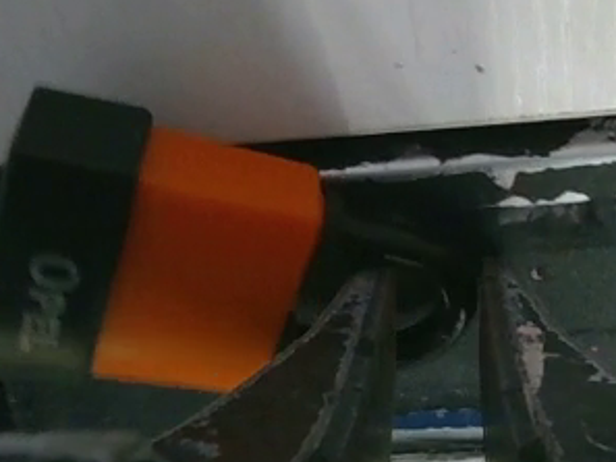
depth order the spot at pixel (523, 388) vs the spot at pixel (594, 172) - farther ... the spot at pixel (594, 172)
sensor-to-spot at pixel (241, 311) distance ... 136 millimetres
deeper of the spot at pixel (361, 357) and the spot at pixel (590, 148) ... the spot at pixel (590, 148)
camera-to-spot at pixel (164, 19) distance ... 127 millimetres
camera-to-spot at pixel (417, 36) distance ... 122 millimetres
the spot at pixel (523, 388)–the spot at pixel (241, 311) distance ... 55 millimetres
